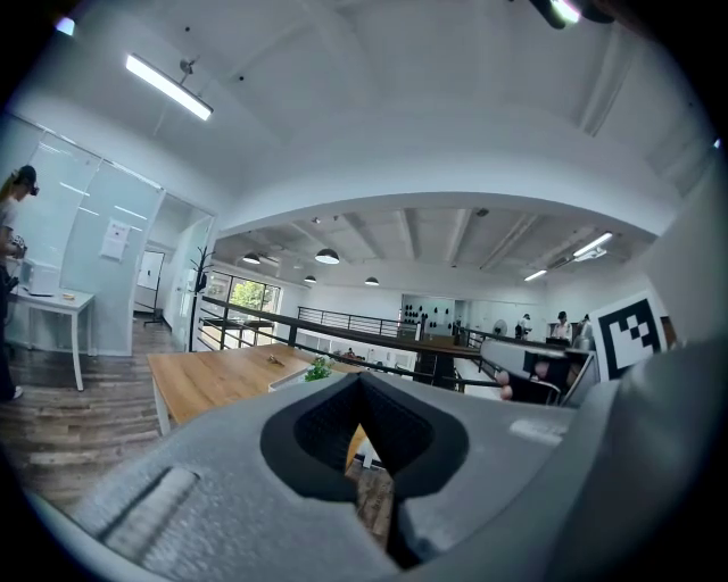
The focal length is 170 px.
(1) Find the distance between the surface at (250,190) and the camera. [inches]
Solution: 94.4 inches
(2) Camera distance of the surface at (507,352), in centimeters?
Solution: 17.1 centimeters
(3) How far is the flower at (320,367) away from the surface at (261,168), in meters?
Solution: 3.485 meters
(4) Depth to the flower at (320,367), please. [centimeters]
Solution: 63.0 centimeters
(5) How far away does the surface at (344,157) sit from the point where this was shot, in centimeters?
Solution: 173.5 centimeters
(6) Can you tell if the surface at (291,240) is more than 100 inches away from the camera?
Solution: yes
